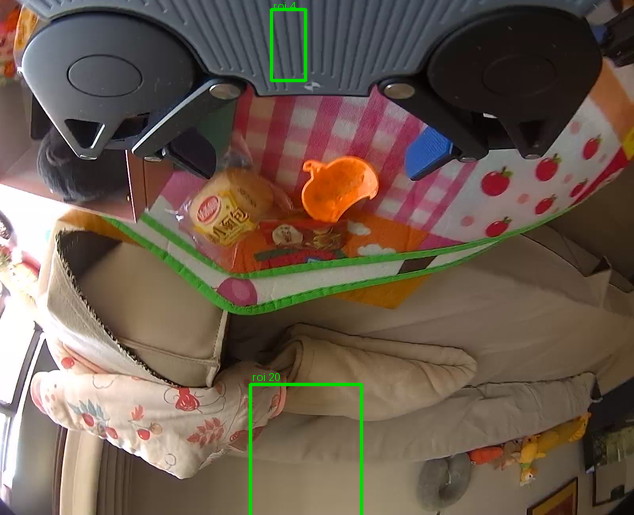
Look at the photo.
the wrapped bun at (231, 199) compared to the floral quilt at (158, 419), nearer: wrapped bun
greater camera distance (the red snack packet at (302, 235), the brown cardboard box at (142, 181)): red snack packet
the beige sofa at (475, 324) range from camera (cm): 54.8
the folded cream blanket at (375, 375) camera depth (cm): 50.5
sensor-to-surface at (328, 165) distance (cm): 20.9
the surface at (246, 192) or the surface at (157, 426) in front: surface at (246, 192)
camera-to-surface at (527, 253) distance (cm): 57.2
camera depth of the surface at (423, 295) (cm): 47.8
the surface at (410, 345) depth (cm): 57.7
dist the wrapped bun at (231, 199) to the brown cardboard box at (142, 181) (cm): 6.8
